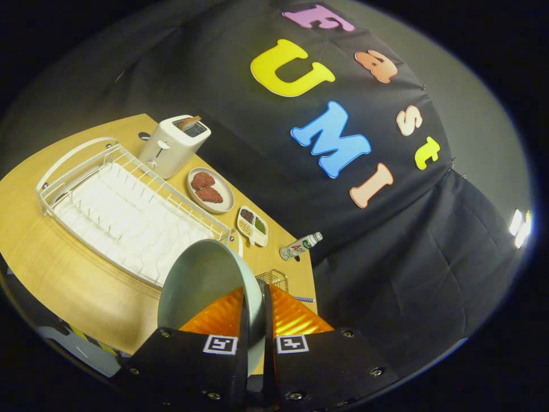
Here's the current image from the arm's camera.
The vector from the point at (347, 159) to the white dish rack @ (118, 206) has a length of 0.98 m.
Along the camera's viewing axis, the white toaster @ (172, 146) is 0.41 m out.
Looking through the camera, the small bottle @ (300, 246) is about 0.70 m away.
When the white dish rack @ (118, 206) and the point at (264, 126) are compared by camera distance, the farther is the point at (264, 126).
The 3D distance between the white toaster @ (172, 146) and the small bottle @ (300, 246) comes to 0.59 m.
From the viewpoint of this photo, the point at (160, 333) is 0.05 m away.
The point at (384, 178) has a depth from the camera of 0.97 m.
The distance from the camera to the point at (314, 268) is 1.21 m.
